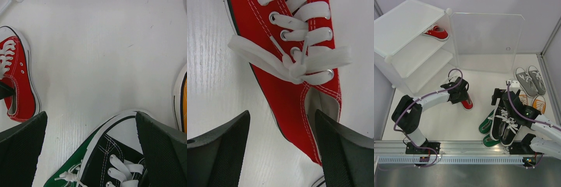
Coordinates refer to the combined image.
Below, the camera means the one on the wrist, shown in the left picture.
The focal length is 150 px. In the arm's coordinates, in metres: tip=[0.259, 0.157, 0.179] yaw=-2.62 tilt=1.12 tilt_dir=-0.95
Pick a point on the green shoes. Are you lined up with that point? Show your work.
Green shoes: at (82, 164)
Going straight down, the gripper lands at: (109, 123)
Error right in the picture ≈ -0.033 m
Error up in the picture ≈ -0.062 m
Picture right, in the arm's axes = (cos(yaw), sin(yaw)) = (cos(-2.62), sin(-2.62)) = (-0.867, -0.498)
Picture up, in the arm's axes = (-sin(yaw), cos(yaw)) = (0.498, -0.867)
Move = error right × picture right + error up × picture up = -0.033 × (-0.867, -0.498) + (-0.062) × (0.498, -0.867) = (-0.002, 0.070) m
New position = tip + move = (0.259, 0.157) + (-0.002, 0.070) = (0.257, 0.227) m
Length of the move = √((-0.002)² + 0.070²) = 0.070 m
Lined up (within 0.02 m)? 0.070 ≥ 0.02, so no
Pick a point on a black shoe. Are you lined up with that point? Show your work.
Black shoe: at (120, 159)
Going straight down, the gripper lands at: (109, 123)
Error right in the picture ≈ 0.024 m
Error up in the picture ≈ -0.052 m
Picture right, in the arm's axes = (cos(yaw), sin(yaw)) = (cos(-2.62), sin(-2.62)) = (-0.867, -0.498)
Picture up, in the arm's axes = (-sin(yaw), cos(yaw)) = (0.498, -0.867)
Move = error right × picture right + error up × picture up = 0.024 × (-0.867, -0.498) + (-0.052) × (0.498, -0.867) = (-0.047, 0.033) m
New position = tip + move = (0.259, 0.157) + (-0.047, 0.033) = (0.212, 0.190) m
Length of the move = √((-0.047)² + 0.033²) = 0.057 m
Lined up (within 0.02 m)? 0.057 ≥ 0.02, so no
